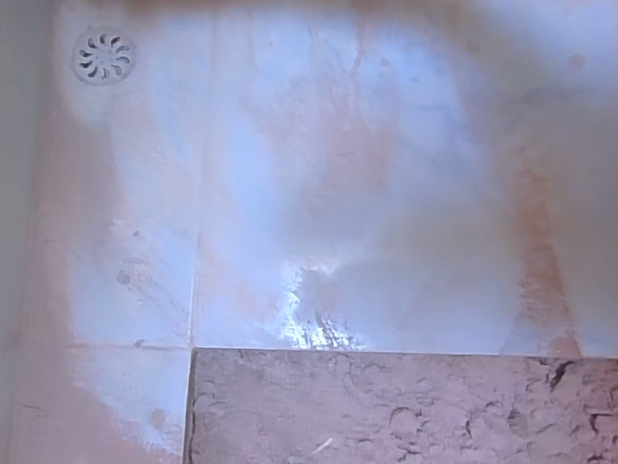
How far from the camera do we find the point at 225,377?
1.547 feet

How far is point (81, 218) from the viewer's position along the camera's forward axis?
481mm

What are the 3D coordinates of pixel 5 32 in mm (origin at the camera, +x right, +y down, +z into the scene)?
(-335, -221, 484)

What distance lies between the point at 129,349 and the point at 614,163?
0.56 metres

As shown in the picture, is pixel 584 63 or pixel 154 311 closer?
pixel 154 311

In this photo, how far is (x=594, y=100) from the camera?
0.50 m

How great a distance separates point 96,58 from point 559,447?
2.251 feet

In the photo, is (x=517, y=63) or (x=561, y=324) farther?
(x=517, y=63)

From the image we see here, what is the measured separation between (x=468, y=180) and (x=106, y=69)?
0.44 metres

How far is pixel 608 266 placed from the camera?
18.47 inches

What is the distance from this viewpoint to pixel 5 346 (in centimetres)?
44.4

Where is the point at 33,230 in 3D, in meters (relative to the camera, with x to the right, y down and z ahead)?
(-0.300, -0.001, 0.477)

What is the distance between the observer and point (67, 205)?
483mm

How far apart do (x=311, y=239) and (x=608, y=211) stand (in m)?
0.33

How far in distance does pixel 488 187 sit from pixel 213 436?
0.41 metres

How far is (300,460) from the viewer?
46.8cm

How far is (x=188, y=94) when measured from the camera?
0.51m

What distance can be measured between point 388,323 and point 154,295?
0.823 feet

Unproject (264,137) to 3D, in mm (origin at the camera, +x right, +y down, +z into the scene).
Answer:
(-51, -109, 502)

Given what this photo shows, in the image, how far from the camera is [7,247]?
46.6cm
